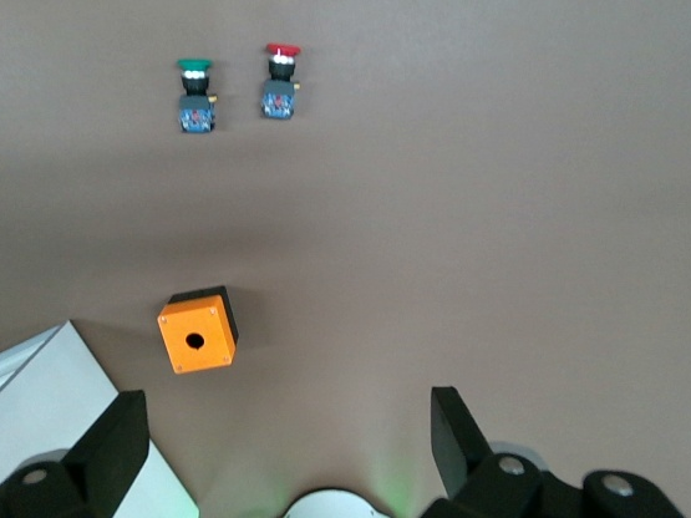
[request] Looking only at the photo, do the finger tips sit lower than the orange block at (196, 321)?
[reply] Yes.
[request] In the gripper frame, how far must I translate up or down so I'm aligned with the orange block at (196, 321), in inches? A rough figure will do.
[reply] Go 4 inches down.
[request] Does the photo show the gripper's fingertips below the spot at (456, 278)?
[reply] Yes.
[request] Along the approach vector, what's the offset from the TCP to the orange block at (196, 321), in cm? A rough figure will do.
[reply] Roughly 40 centimetres.
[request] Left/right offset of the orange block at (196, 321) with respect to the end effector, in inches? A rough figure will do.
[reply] It's 5 inches left.
